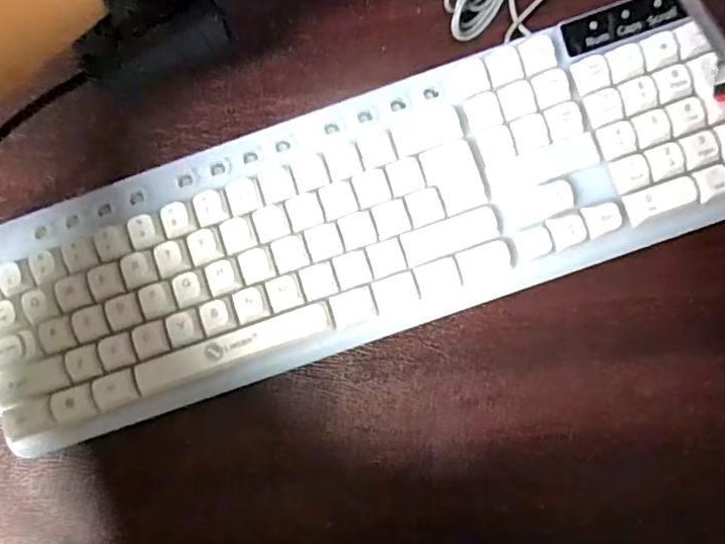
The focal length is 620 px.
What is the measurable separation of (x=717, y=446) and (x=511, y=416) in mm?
102

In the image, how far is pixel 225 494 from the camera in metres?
0.337

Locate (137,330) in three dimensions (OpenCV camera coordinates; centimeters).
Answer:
(-11.9, 3.1, 32.5)

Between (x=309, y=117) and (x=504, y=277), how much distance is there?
0.453 ft

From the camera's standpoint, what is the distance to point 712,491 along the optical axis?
316mm

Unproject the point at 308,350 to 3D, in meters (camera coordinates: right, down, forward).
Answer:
(-0.029, 0.041, 0.328)

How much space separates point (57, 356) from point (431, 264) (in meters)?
0.204

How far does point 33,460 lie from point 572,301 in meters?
0.306

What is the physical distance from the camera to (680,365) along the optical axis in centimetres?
32.8

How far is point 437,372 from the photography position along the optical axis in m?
0.338

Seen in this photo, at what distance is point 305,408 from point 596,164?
20.3cm

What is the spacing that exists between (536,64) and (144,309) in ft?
0.808

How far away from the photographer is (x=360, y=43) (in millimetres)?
380

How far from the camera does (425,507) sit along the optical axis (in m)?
0.334

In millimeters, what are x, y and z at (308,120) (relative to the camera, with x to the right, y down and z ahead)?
(-30, -84, 348)

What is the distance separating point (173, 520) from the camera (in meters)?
0.333

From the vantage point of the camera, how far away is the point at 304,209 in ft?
1.097

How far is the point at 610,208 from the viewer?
32.6cm
